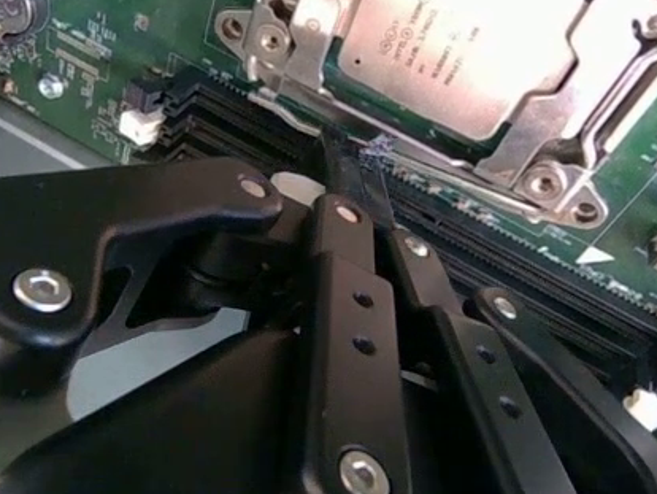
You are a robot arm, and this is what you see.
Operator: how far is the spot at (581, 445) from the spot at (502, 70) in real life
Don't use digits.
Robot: Seven centimetres
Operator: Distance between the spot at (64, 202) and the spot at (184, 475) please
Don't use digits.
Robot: Four centimetres
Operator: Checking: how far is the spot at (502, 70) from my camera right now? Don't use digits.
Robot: Thirteen centimetres
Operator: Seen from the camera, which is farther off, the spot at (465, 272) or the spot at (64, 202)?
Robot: The spot at (465, 272)
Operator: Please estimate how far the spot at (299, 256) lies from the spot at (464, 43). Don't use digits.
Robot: Six centimetres
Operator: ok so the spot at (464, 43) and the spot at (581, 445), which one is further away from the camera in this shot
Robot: The spot at (464, 43)
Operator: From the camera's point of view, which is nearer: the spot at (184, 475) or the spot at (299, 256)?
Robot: The spot at (184, 475)
